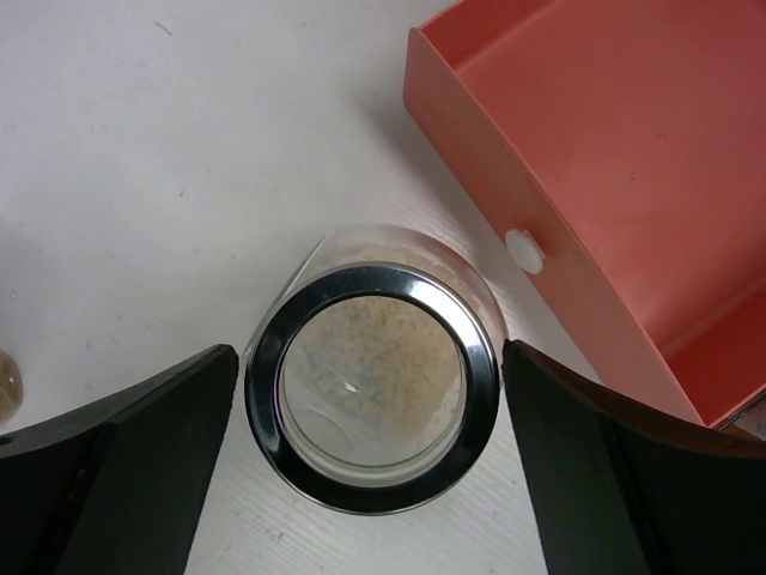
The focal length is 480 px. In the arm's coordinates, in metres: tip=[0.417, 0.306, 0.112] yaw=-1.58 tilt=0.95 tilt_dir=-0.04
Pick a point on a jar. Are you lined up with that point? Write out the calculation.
Jar: at (374, 377)
Spot straight below the gripper: (368, 343)
Offset right in the picture ≈ 0.003 m
Offset up in the picture ≈ -0.016 m
Picture right, in the arm's axes = (cos(yaw), sin(yaw)) = (cos(-1.58), sin(-1.58)) = (-0.009, -1.000)
Picture up, in the arm's axes = (-sin(yaw), cos(yaw)) = (1.000, -0.009)
Move = offset right × picture right + offset up × picture up = 0.003 × (-0.009, -1.000) + (-0.016) × (1.000, -0.009) = (-0.016, -0.003) m
New position = tip + move = (0.417, 0.306) + (-0.016, -0.003) = (0.401, 0.303) m
Length of the move = √((-0.016)² + (-0.003)²) = 0.016 m
Lined up (within 0.02 m)? 0.016 < 0.02, so yes
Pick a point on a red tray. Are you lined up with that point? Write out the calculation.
Red tray: at (600, 125)
Spot straight below the gripper: (368, 343)
Offset right in the picture ≈ 0.115 m
Offset up in the picture ≈ 0.106 m
Picture right, in the arm's axes = (cos(yaw), sin(yaw)) = (cos(-1.58), sin(-1.58)) = (-0.009, -1.000)
Picture up, in the arm's axes = (-sin(yaw), cos(yaw)) = (1.000, -0.009)
Move = offset right × picture right + offset up × picture up = 0.115 × (-0.009, -1.000) + 0.106 × (1.000, -0.009) = (0.105, -0.116) m
New position = tip + move = (0.417, 0.306) + (0.105, -0.116) = (0.522, 0.190) m
Length of the move = √(0.105² + (-0.116)²) = 0.156 m
Lined up (within 0.02 m)? 0.156 ≥ 0.02, so no
